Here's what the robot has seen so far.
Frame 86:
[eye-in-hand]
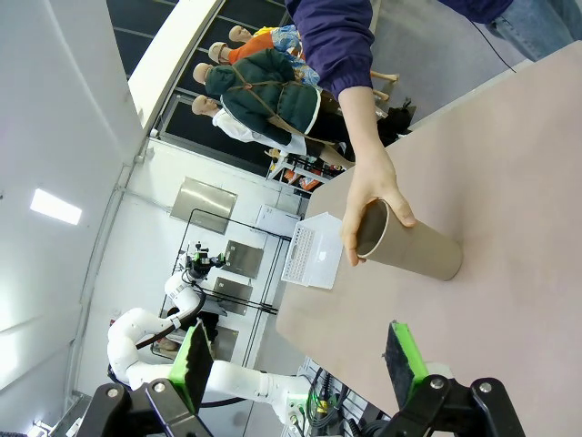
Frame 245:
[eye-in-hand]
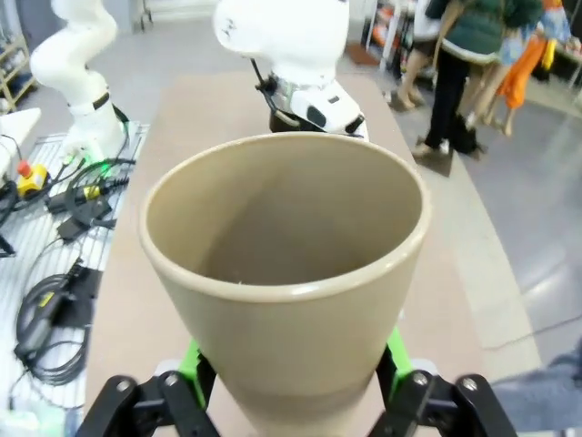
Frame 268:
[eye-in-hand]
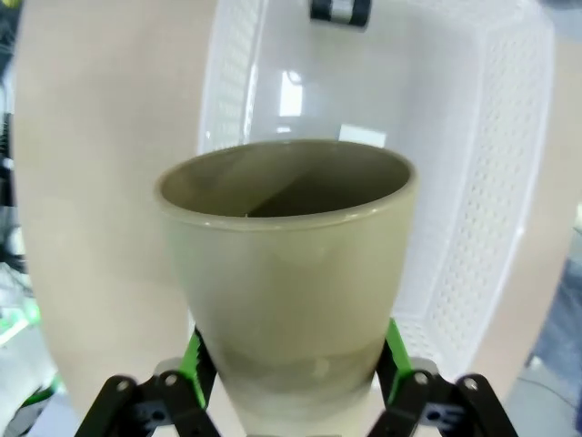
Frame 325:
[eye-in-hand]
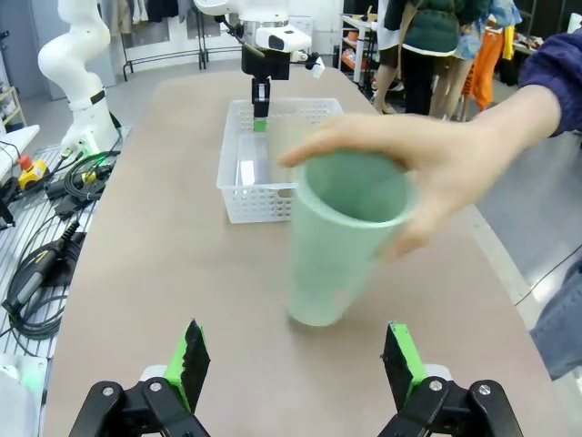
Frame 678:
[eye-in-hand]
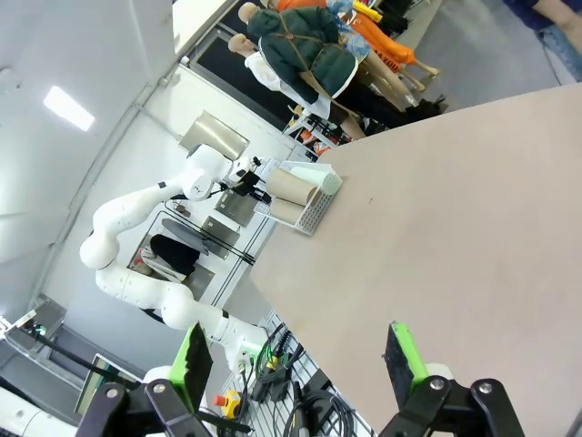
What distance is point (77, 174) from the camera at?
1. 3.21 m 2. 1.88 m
1

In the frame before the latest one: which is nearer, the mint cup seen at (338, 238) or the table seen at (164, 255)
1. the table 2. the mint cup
2

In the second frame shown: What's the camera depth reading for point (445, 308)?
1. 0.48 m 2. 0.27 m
1

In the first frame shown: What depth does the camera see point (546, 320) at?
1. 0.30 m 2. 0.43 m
1

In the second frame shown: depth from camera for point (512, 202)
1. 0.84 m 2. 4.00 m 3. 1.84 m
3

